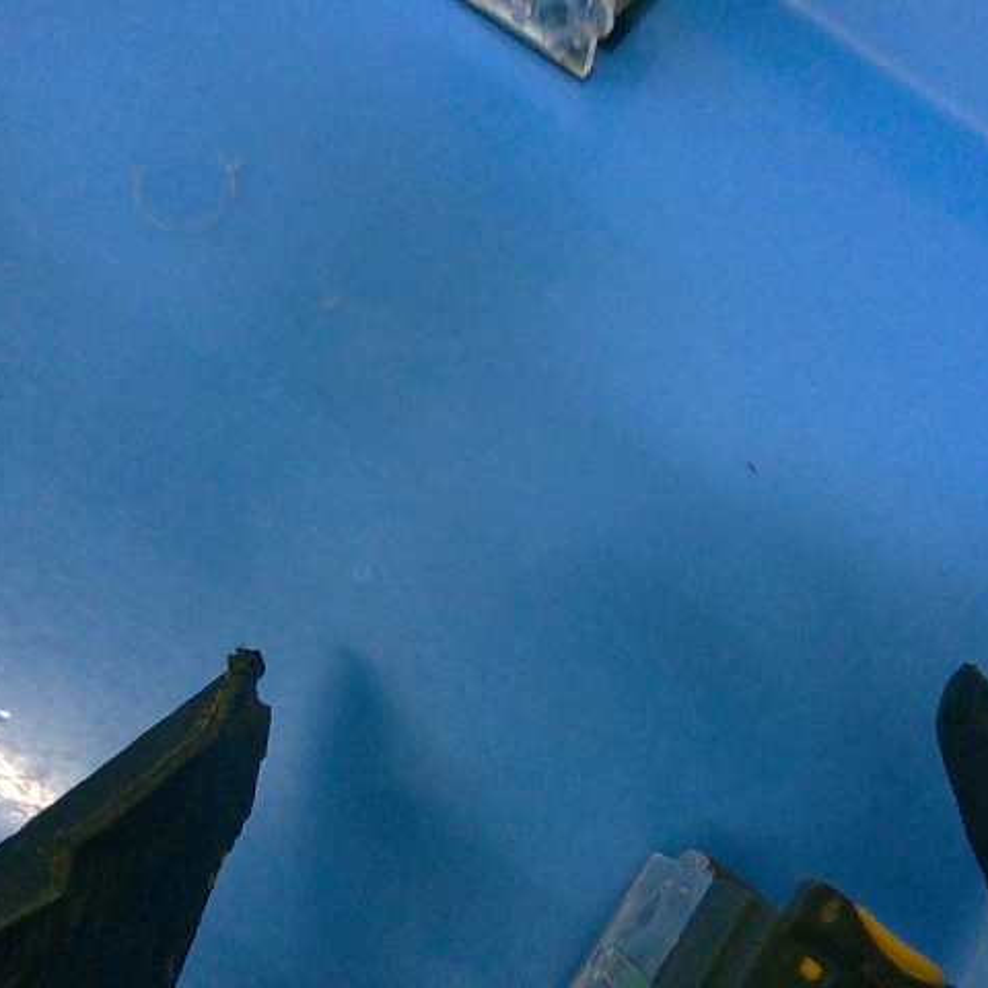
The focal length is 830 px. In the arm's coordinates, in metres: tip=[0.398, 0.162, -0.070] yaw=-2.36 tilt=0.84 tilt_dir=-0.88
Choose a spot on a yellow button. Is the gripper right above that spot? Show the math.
Yellow button: pixel (902, 956)
Where the gripper would land: (579, 715)
Offset right in the image ≈ 0.035 m
Offset up in the image ≈ -0.028 m
Image right, in the arm's axes = (cos(yaw), sin(yaw)) = (cos(-2.36), sin(-2.36)) = (-0.710, -0.704)
Image up, in the arm's axes = (-sin(yaw), cos(yaw)) = (0.704, -0.710)
Move = offset right * image right + offset up * image up = 0.035 * (-0.710, -0.704) + (-0.028) * (0.704, -0.710) = (-0.045, -0.005) m
Target = tip + move = (0.398, 0.162) + (-0.045, -0.005) = (0.353, 0.157) m
Length of the move = sqrt((-0.045)^2 + (-0.005)^2) = 0.045 m
Lined up (within 0.02 m)? 0.045 >= 0.02, so no
